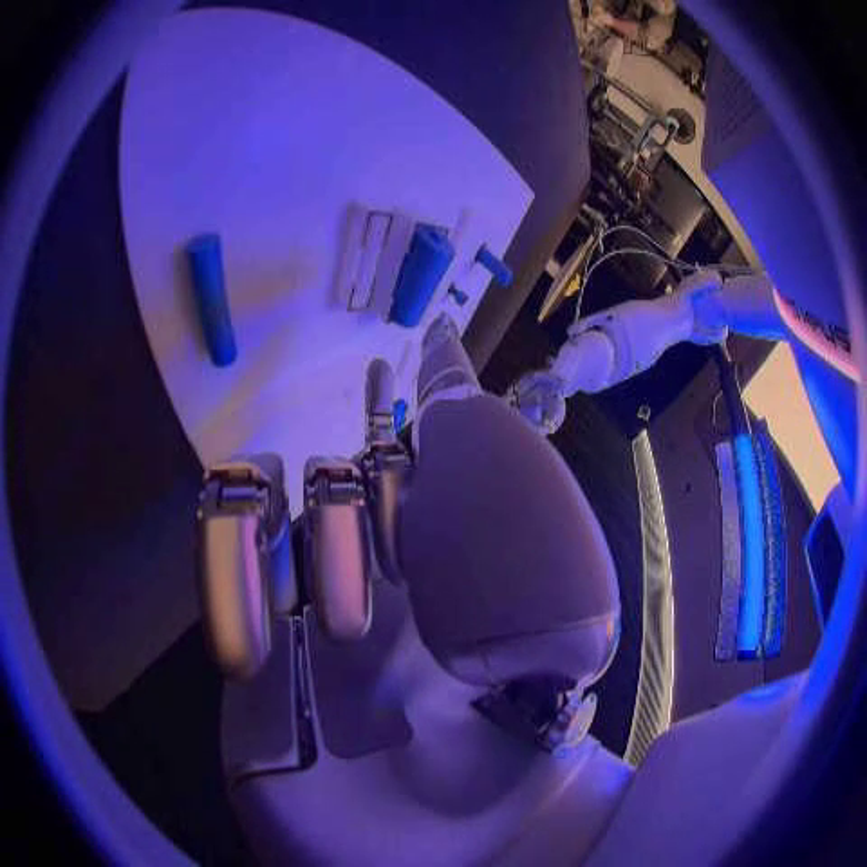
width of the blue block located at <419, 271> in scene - 2.8 centimeters
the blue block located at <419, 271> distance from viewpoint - 14.8 centimeters
